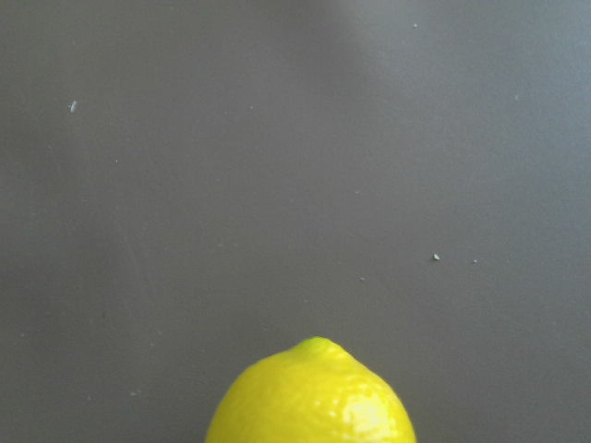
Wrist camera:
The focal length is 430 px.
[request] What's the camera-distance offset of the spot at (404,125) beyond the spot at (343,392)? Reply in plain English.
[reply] Seen from the camera, the spot at (404,125) lies further off than the spot at (343,392) by about 8.8 centimeters.
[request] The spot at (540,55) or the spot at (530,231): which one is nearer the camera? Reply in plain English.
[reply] In the depth comparison of the spot at (540,55) and the spot at (530,231), the closer one is the spot at (530,231).
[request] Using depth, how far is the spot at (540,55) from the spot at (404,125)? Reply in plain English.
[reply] Going straight from the spot at (540,55) to the spot at (404,125) covers 8.8 centimeters.
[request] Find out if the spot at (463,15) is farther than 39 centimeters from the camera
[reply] No.
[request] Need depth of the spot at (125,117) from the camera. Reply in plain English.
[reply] The photo places the spot at (125,117) at a depth of 22.3 centimeters.
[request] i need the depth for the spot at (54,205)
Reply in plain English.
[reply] Looking through the camera, the spot at (54,205) is about 20.4 centimeters away.
